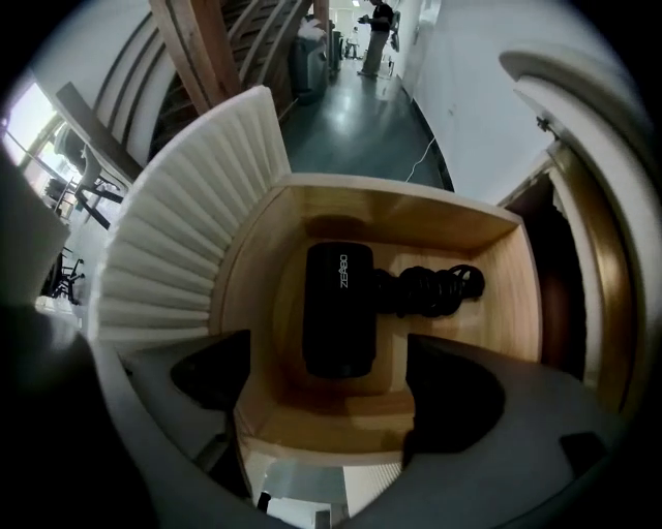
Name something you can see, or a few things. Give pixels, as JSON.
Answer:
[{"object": "open wooden drawer", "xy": [259, 242]}, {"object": "black hair dryer", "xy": [337, 307]}]

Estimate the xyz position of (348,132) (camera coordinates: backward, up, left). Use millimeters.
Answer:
(-1178, 1142, -183)

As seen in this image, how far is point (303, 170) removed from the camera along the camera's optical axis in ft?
3.379

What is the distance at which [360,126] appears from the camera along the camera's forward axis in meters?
1.216

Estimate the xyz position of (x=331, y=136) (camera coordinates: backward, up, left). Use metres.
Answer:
(-1.156, 1.065, -0.033)

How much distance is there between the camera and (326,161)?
1.060 m

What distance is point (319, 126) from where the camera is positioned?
3.958 ft

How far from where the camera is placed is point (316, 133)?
1169 mm

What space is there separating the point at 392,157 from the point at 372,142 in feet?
0.790

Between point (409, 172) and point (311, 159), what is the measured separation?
0.749 meters

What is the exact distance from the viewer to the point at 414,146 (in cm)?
113.4

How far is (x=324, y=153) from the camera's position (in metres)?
1.087

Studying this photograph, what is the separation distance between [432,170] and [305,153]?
104.5 centimetres

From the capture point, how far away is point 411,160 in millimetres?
1072

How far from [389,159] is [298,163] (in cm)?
71.1
